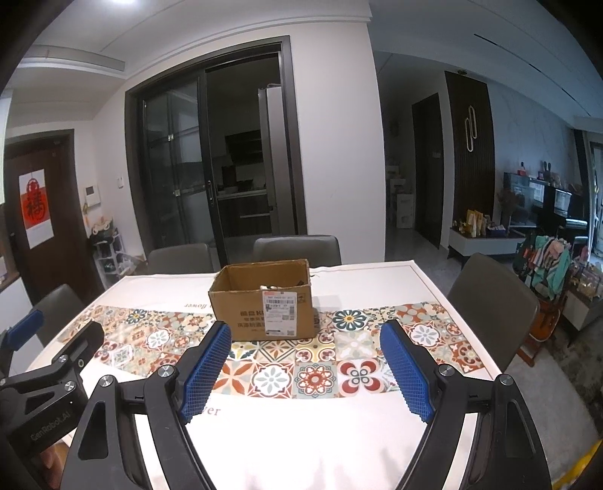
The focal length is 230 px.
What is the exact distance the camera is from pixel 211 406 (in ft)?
1.20

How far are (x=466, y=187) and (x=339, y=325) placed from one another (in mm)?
2589

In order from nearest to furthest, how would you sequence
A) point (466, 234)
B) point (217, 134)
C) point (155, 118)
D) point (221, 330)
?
point (221, 330) < point (155, 118) < point (466, 234) < point (217, 134)

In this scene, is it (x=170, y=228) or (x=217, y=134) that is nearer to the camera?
(x=170, y=228)

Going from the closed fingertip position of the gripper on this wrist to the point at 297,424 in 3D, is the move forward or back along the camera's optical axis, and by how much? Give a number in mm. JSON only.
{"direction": "forward", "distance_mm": 204}

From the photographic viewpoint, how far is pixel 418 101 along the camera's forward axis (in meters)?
2.53

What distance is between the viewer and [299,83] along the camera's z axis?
4.193 ft

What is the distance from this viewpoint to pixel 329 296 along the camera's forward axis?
71.5cm

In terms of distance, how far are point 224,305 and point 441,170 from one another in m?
3.00

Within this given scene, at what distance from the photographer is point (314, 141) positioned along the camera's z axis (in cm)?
144.9

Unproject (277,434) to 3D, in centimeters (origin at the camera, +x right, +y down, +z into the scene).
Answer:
(-4.6, 29.8, 31.5)

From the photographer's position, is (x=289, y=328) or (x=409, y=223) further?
(x=409, y=223)

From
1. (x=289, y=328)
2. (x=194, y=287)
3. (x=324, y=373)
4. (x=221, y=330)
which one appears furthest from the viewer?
(x=194, y=287)

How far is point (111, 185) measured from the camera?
1593 millimetres

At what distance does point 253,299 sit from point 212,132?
3.81m

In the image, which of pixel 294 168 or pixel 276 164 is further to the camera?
pixel 276 164

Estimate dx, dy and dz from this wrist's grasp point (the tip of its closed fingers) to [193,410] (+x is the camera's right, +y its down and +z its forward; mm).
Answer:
(-43, 21, -62)

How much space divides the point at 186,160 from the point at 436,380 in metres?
2.06

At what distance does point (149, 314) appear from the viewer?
2.194ft

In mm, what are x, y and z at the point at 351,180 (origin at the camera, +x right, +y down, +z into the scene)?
(324, -558, 1544)

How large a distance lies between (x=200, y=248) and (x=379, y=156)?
50.83 inches

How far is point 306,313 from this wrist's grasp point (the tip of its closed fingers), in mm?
391

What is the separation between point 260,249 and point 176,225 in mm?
1351

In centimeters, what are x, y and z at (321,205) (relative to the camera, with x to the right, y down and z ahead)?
(12.0, -39.1, 162.9)

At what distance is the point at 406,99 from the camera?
2.86 m

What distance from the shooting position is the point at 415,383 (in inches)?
2.98

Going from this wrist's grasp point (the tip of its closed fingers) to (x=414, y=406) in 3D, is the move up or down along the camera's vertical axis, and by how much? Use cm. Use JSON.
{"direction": "down", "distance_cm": 2.2}
